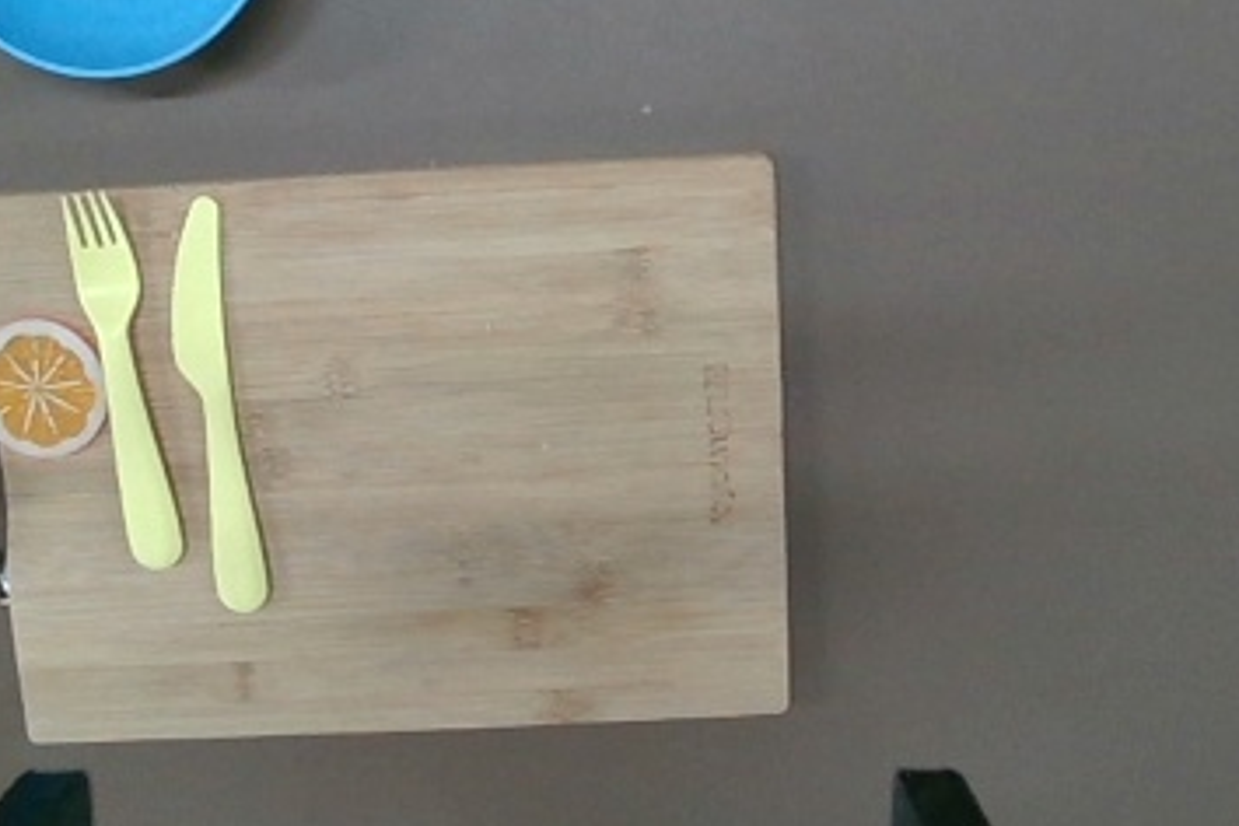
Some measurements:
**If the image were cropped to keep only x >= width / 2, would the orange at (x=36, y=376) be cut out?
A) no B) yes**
B

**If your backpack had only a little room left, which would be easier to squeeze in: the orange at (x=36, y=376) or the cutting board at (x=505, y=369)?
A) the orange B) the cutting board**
A

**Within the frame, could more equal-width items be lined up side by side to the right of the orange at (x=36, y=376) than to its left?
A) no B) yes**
B

